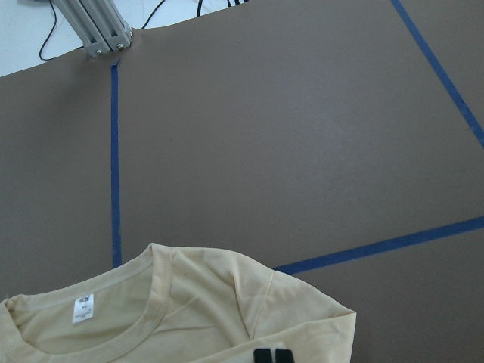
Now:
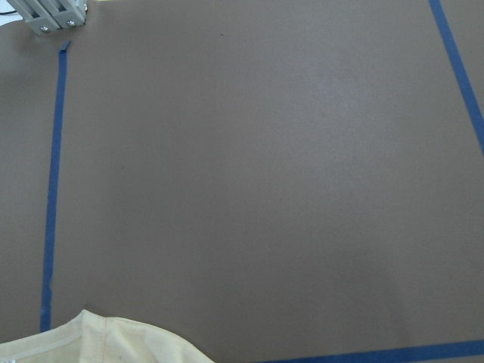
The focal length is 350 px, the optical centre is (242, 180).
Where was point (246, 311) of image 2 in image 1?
[285, 227]
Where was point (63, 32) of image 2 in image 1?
[113, 53]
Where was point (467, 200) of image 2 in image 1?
[446, 126]
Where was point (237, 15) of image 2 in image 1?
[250, 27]
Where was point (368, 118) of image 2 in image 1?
[361, 82]
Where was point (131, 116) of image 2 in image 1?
[174, 104]
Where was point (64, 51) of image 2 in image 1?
[115, 67]
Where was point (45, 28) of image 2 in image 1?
[100, 51]
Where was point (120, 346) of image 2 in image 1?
[185, 263]
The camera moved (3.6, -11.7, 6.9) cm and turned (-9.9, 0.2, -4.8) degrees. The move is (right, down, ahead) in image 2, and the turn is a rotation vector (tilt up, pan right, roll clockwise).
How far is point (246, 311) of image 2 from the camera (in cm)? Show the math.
In image 1: (285, 227)
Lens distortion: small
Corrected for the turn = (285, 227) rotated by (9.9, -0.2, 4.8) degrees = (282, 170)
Parallax in y = 170 - 311 = -141 px
Pixels from centre = 170 - 180 = -10 px
Depth = (focal length * move down - pixels from centre * move ahead) / parallax = (350 * (-11.7) - (-10) * 6.9) / (-141) = (-4095 - (-69)) / (-141) = -4026 / (-141) = 28.6 cm
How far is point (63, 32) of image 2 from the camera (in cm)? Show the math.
In image 1: (113, 53)
Lens distortion: small
Corrected for the turn = (113, 53) rotated by (9.9, -0.2, 4.8) degrees = (115, -33)
Parallax in y = -33 - 32 = -65 px
Pixels from centre = -33 - 180 = -213 px
Depth = (focal length * move down - pixels from centre * move ahead) / parallax = (350 * (-11.7) - (-213) * 6.9) / (-65) = (-4095 - (-1469.7)) / (-65) = -2625.3 / (-65) = 40.4 cm
